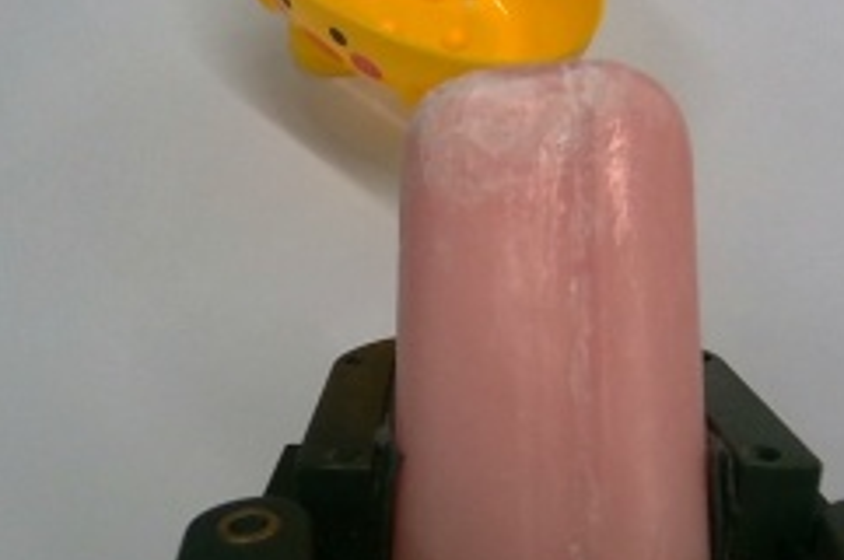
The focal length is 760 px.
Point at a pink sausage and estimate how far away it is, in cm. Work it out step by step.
Position in the image: (548, 551)
Edges: (397, 419), (702, 419)
Apparent span = 702 − 397 = 305 px
Real span ≈ 3.1 cm
Distance = focal length × real span / apparent span = 760 × 3.1 / 305 = 7.7 cm
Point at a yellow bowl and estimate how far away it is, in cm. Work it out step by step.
Position in the image: (414, 12)
Edges: (288, 21), (597, 21)
Apparent span = 597 − 288 = 309 px
Real span ≈ 8.7 cm
Distance = focal length × real span / apparent span = 760 × 8.7 / 309 = 21.4 cm
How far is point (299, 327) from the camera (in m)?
0.224
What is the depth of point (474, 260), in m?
0.075
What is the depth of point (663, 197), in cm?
7.6
